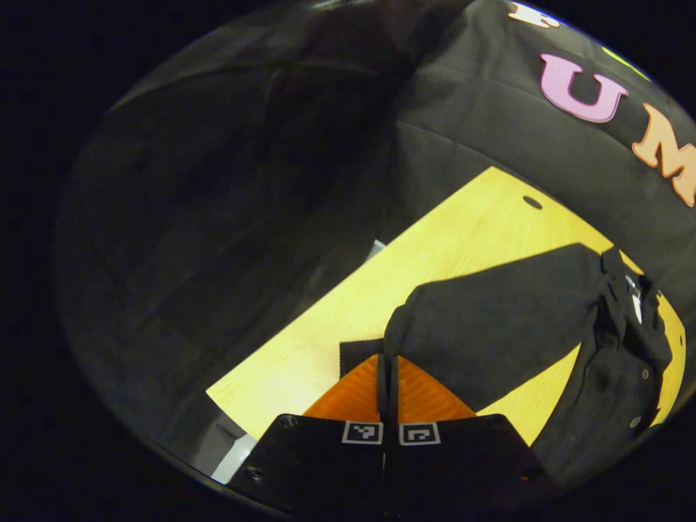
Would you say pixel (309, 288) is behind pixel (475, 226), depth-wise, from the camera's view? Answer yes or no.
Yes
Compare the depth of pixel (399, 148) and pixel (316, 207); which is closer to the camera?
Pixel (316, 207)
How far away does pixel (238, 144) sit from the point where this was shot?
284 millimetres
What's the range from the camera to pixel (289, 197)?
490 millimetres
What distance separates pixel (309, 207) from the camera?
583 millimetres
What's the length of the vector from pixel (475, 226) to pixel (399, 148)?
684 millimetres
